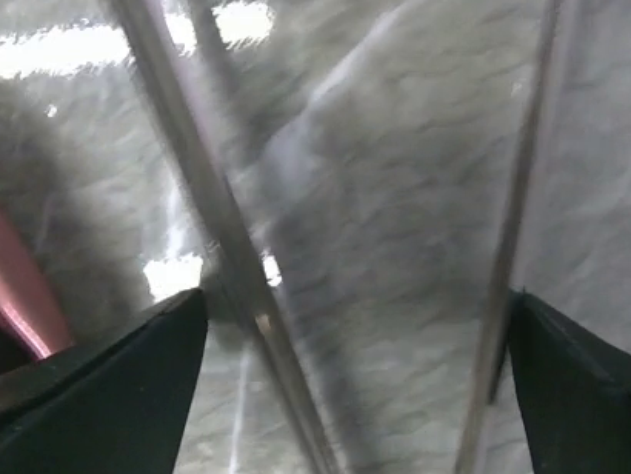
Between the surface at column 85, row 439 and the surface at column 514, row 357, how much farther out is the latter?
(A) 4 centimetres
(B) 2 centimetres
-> (A) 4 centimetres
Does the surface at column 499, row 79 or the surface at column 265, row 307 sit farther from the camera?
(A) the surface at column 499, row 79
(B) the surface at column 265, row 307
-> (B) the surface at column 265, row 307
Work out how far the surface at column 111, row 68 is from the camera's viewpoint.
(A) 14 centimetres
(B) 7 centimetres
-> (A) 14 centimetres
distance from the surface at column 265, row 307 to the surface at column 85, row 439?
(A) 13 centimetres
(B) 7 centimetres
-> (B) 7 centimetres
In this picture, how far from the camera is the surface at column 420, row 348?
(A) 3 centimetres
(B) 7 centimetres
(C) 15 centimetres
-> (C) 15 centimetres
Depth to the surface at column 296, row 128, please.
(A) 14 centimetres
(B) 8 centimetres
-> (A) 14 centimetres
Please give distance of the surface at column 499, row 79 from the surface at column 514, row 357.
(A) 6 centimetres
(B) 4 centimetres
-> (A) 6 centimetres
